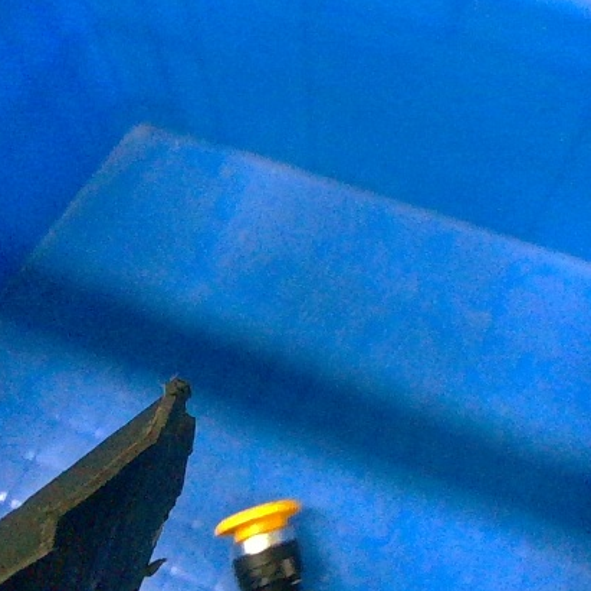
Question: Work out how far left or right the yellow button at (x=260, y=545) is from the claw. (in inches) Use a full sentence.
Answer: Lining my fingers up with the yellow button at (x=260, y=545) takes a sideways move of 2 inches left.

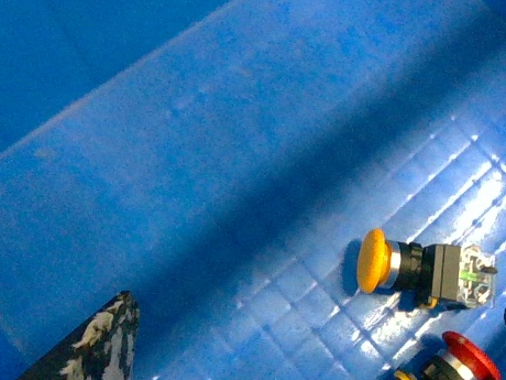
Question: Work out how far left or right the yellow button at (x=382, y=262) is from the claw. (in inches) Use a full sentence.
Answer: Lining my fingers up with the yellow button at (x=382, y=262) takes a sideways move of 2 inches right.

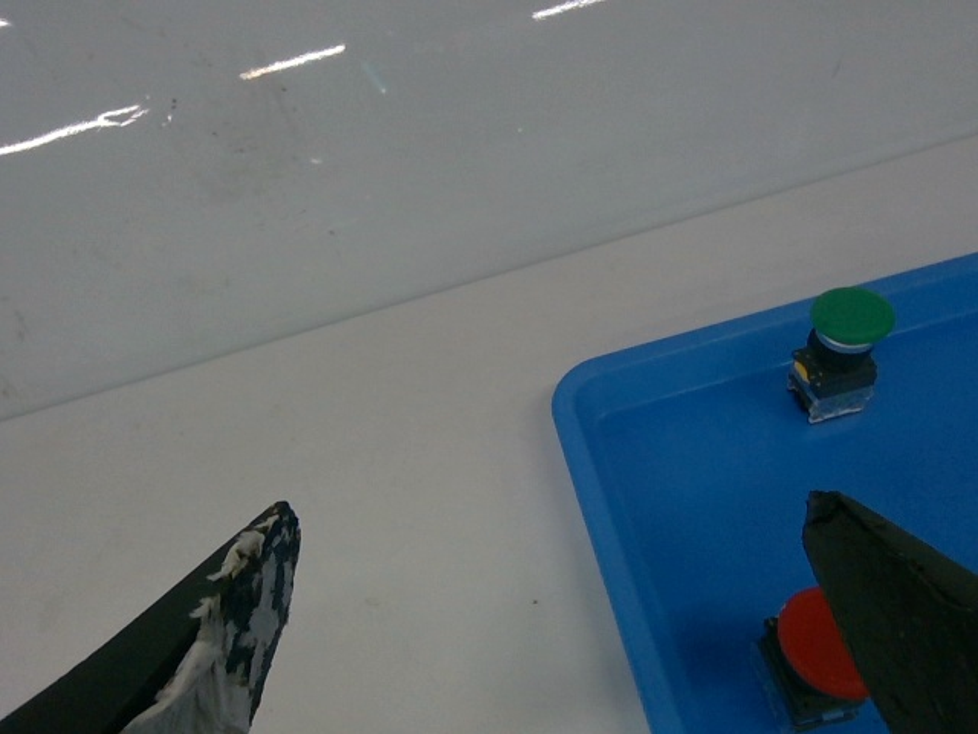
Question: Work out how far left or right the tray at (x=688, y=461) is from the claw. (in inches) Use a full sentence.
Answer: Lining my fingers up with the tray at (x=688, y=461) takes a sideways move of 4 inches right.

